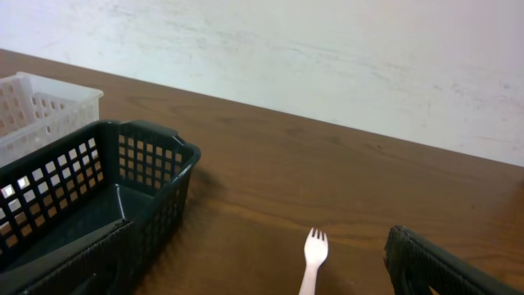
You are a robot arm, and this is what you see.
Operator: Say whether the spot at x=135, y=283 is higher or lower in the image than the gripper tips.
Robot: lower
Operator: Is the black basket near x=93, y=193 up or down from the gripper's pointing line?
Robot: down
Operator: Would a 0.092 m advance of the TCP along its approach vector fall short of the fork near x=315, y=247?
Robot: yes
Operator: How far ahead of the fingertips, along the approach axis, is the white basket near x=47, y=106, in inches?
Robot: 10.7
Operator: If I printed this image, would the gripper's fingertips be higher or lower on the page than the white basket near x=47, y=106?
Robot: lower
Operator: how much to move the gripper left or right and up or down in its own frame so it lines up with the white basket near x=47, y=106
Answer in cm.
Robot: 28.8 to the left and 2.7 down
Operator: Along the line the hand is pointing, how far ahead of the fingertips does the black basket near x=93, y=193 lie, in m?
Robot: 0.184
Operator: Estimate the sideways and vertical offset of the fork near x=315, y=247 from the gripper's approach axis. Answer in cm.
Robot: 6.2 to the right and 15.6 down
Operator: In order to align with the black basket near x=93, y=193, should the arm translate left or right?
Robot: left
